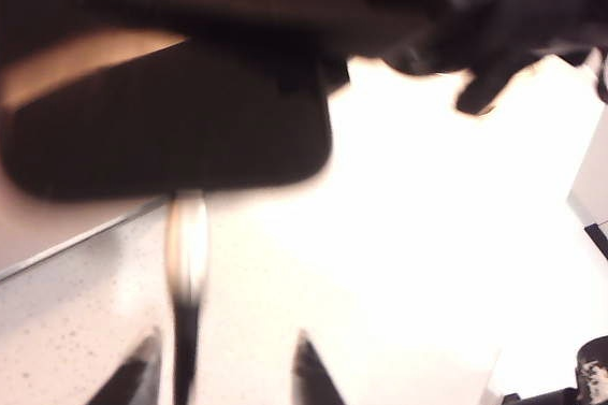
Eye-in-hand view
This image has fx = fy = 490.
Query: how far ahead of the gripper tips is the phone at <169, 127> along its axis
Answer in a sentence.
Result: Ignoring sideways offset, the phone at <169, 127> is ahead of the fingertips along the gripper's axis by 3.4 cm.
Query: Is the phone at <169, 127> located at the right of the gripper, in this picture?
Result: Nope
